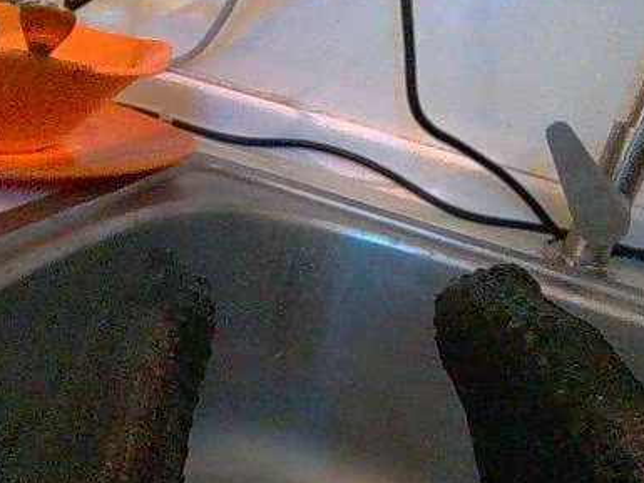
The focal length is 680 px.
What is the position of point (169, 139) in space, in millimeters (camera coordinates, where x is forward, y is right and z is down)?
(384, -89, -59)

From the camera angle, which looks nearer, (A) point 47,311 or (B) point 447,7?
(A) point 47,311

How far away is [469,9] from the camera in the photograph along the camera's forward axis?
43.5 centimetres

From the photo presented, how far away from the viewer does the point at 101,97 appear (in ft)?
1.055

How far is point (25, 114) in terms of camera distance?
308mm

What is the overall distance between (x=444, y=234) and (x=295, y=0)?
190 mm

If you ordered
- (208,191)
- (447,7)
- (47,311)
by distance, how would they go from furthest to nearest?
(447,7)
(208,191)
(47,311)

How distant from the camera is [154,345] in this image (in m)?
0.074

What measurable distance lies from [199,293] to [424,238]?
31.1 cm

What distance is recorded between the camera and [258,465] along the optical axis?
0.402 metres

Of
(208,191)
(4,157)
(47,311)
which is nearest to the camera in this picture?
(47,311)

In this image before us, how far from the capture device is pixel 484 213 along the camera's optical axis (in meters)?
0.444

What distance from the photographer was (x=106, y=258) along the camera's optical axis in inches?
11.78

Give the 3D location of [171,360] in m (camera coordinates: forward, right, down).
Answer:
(0.075, -0.017, 0.013)

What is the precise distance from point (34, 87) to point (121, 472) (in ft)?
0.890

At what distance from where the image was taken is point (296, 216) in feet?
1.260

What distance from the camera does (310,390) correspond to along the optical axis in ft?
1.334

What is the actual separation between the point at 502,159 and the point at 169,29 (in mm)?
250

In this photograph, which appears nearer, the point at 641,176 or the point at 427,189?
the point at 641,176

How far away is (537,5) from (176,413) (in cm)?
41.9

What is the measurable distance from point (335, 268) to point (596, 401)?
319 mm

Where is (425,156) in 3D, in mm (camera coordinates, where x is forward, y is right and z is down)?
(452, 68, -57)
